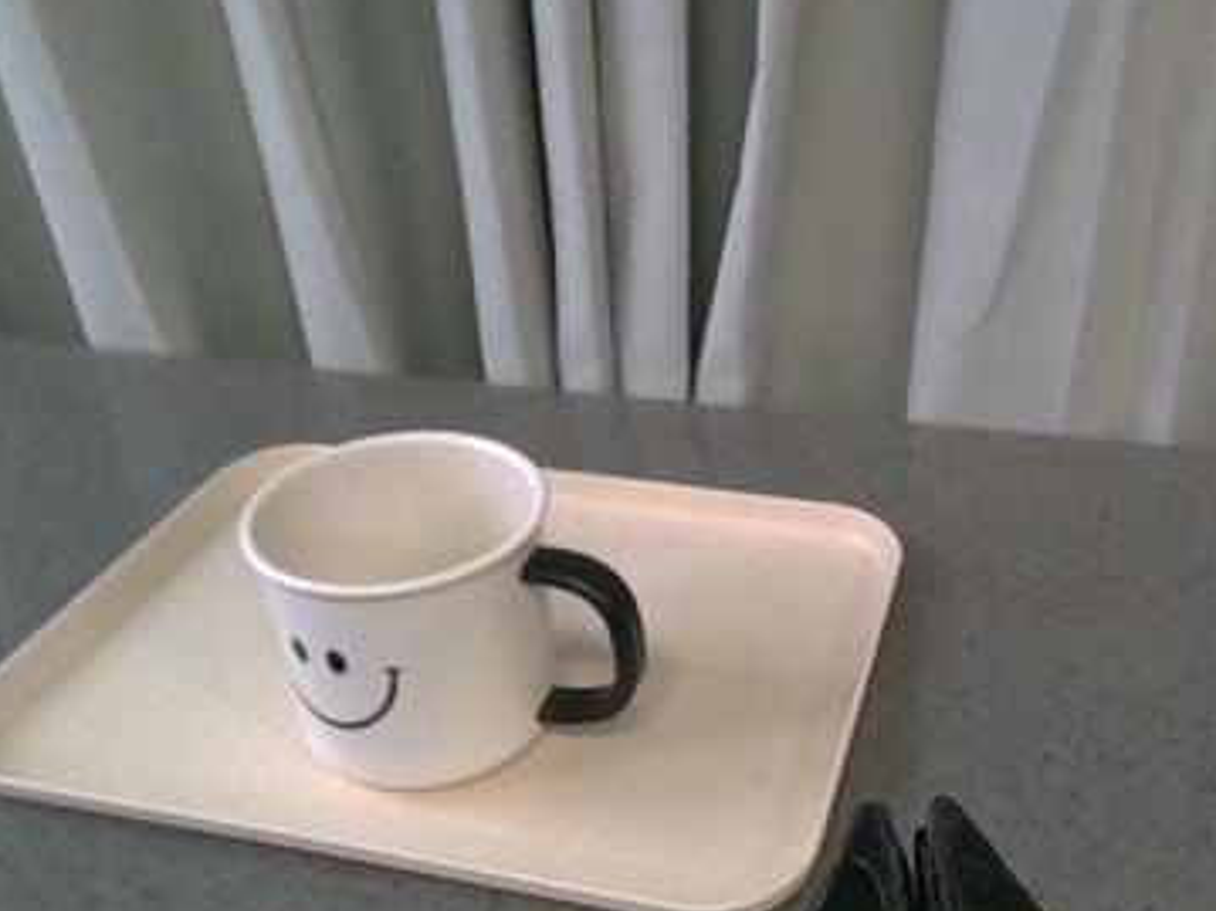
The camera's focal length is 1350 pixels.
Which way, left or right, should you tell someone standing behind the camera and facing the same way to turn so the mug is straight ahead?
left
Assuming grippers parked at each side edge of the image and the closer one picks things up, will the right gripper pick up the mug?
no
